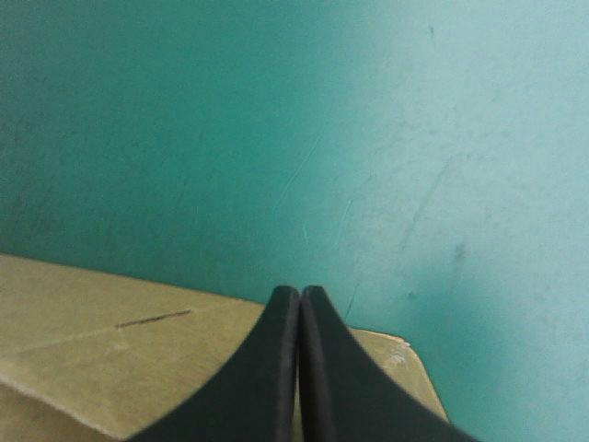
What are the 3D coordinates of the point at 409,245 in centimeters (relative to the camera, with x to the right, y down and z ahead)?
(7.0, 2.8, 27.7)

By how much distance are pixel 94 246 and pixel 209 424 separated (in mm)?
320

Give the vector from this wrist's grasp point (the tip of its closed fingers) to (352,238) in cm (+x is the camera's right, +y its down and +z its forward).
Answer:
(3.6, -0.7, 16.6)

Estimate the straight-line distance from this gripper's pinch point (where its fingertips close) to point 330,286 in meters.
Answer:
0.169

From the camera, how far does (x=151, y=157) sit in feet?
1.137

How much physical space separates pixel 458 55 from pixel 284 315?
0.794ft

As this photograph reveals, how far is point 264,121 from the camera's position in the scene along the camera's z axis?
1.055ft

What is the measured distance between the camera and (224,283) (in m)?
0.312

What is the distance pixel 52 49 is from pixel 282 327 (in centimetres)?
39.2

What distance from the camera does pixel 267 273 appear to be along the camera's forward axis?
0.994ft

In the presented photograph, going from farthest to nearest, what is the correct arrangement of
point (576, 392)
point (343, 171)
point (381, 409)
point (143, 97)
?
point (143, 97) > point (343, 171) > point (576, 392) > point (381, 409)

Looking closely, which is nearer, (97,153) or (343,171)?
(343,171)

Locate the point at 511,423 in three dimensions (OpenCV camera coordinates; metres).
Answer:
(0.117, 0.120, 0.246)

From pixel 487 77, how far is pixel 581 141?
0.064 meters

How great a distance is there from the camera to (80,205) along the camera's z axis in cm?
36.0

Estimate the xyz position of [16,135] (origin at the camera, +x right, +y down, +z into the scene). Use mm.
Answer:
(-237, -54, 392)

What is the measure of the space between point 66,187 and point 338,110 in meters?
0.226

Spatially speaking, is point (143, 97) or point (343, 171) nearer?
point (343, 171)

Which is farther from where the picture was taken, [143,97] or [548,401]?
[143,97]

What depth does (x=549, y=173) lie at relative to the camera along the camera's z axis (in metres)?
0.259

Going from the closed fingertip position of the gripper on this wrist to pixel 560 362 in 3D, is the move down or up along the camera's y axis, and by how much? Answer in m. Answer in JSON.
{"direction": "down", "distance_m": 0.054}

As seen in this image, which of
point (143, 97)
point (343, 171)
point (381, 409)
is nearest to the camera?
point (381, 409)

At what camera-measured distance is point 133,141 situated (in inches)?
13.92

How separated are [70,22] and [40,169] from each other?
128 mm

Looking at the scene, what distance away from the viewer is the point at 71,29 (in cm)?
38.9

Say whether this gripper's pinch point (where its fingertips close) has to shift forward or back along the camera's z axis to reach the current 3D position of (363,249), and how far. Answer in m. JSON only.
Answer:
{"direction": "forward", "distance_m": 0.163}

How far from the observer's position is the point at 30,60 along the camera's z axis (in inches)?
15.69
